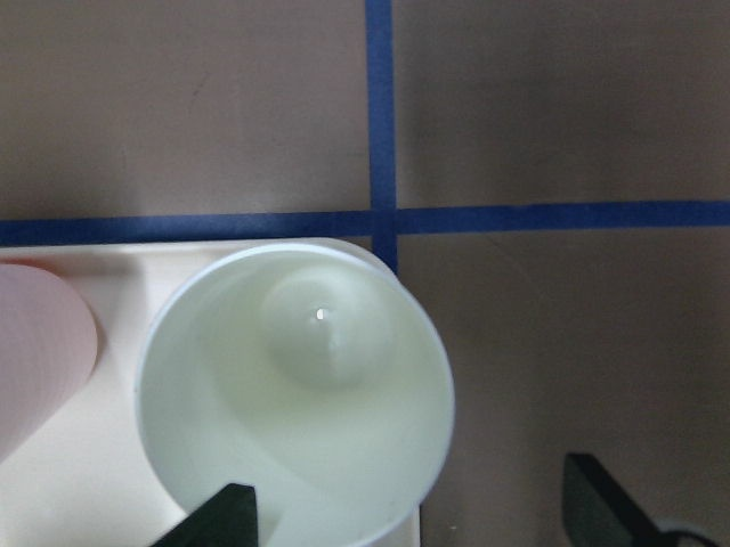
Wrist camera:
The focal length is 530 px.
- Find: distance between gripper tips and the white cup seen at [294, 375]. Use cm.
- Approx. 6.2 centimetres
